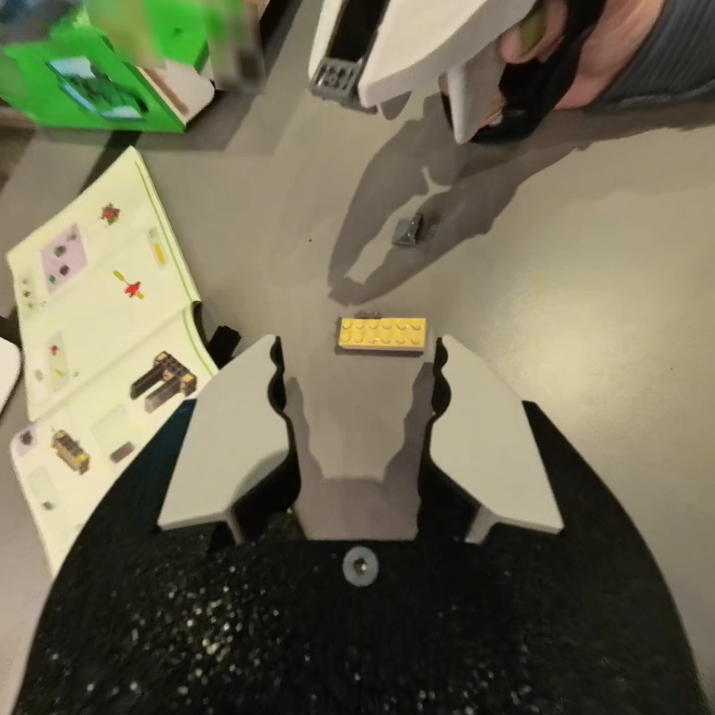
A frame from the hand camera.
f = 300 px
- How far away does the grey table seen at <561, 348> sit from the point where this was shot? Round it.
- Somewhere near 15 centimeters.
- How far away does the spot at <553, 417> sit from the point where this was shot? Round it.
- Somewhere near 15 centimeters.
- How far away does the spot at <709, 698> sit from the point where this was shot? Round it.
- Somewhere near 11 centimeters.
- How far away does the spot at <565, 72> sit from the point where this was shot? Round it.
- Somewhere near 11 centimeters.
